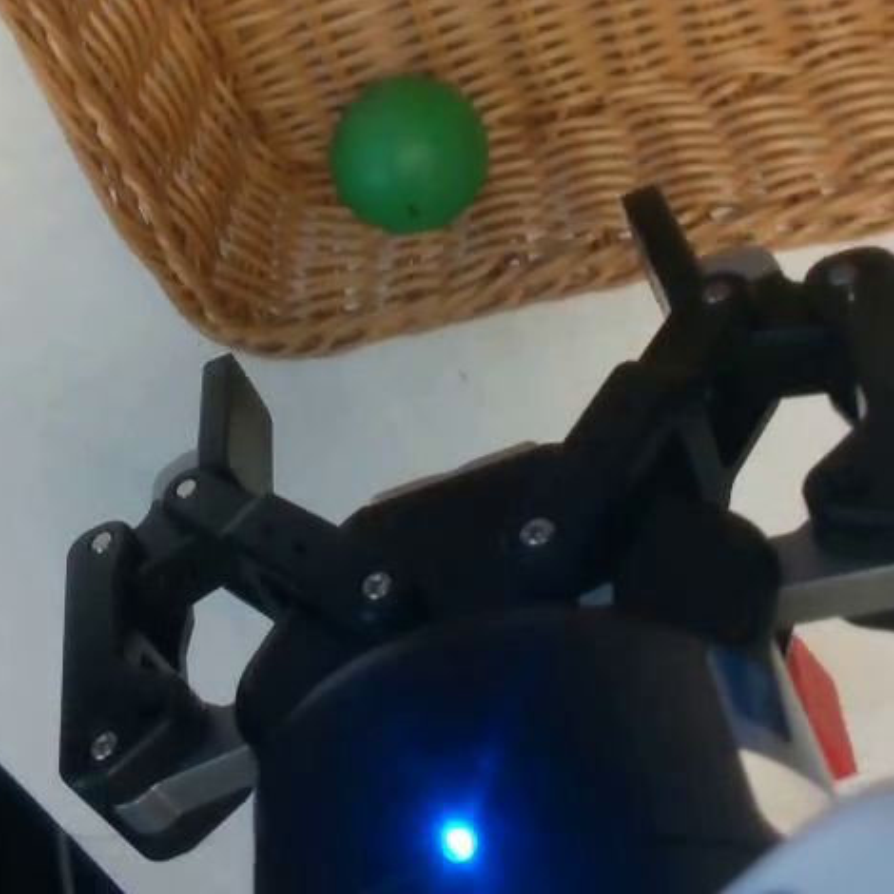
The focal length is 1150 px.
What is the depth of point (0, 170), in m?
0.39
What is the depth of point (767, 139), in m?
0.31
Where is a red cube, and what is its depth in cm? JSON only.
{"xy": [824, 695], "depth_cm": 49.7}
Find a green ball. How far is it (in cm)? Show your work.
Location: (408, 153)
Endpoints: (374, 225), (445, 84)
Apparent span = √((445 - 374)² + (225 - 84)²) = 158 px
Real span ≈ 4.1 cm
Depth = focal length · real span / apparent span = 1150 · 4.1 / 158 = 29.8 cm
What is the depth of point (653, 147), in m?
0.32
